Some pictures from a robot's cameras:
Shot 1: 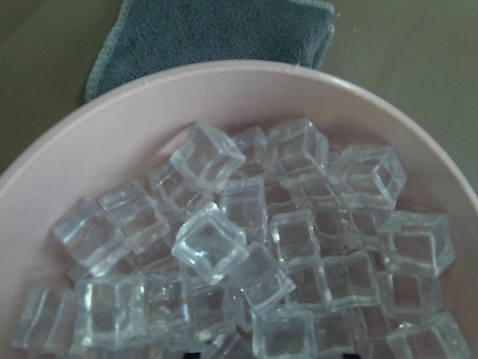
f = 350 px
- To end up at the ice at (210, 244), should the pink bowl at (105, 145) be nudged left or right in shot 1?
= right
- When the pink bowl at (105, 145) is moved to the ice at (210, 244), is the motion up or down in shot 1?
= down
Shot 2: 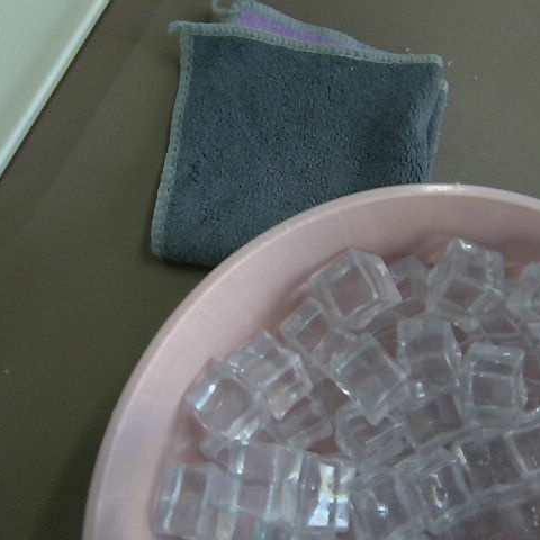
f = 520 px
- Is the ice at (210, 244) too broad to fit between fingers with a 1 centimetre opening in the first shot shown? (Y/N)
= Y
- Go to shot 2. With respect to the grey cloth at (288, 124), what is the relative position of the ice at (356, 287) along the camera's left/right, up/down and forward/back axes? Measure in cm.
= 2.6 right, 7.6 down, 6.0 back
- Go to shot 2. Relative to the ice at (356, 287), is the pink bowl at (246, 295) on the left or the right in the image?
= left
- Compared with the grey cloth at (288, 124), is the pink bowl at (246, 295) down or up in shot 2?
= down
